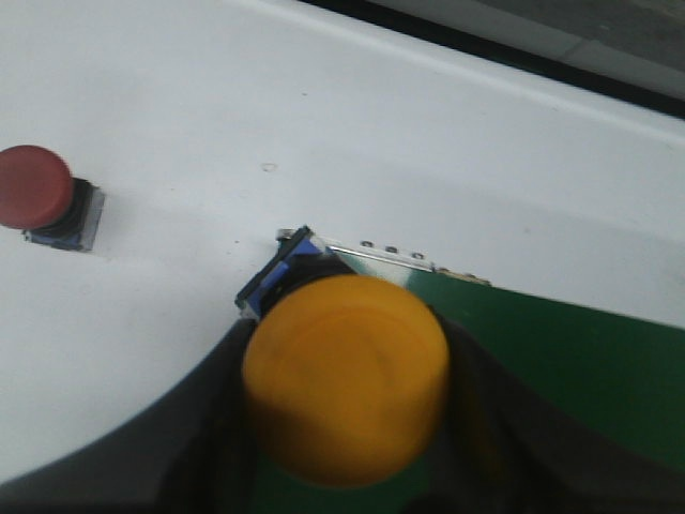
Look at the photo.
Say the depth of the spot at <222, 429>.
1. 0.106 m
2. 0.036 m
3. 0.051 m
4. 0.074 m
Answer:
4.
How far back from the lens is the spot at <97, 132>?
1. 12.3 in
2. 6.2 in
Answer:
1.
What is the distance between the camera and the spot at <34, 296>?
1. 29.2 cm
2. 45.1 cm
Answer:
1.
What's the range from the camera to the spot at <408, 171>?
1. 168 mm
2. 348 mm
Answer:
2.
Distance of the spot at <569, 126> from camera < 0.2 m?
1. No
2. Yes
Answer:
1.
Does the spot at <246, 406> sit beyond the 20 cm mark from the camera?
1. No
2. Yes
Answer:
1.
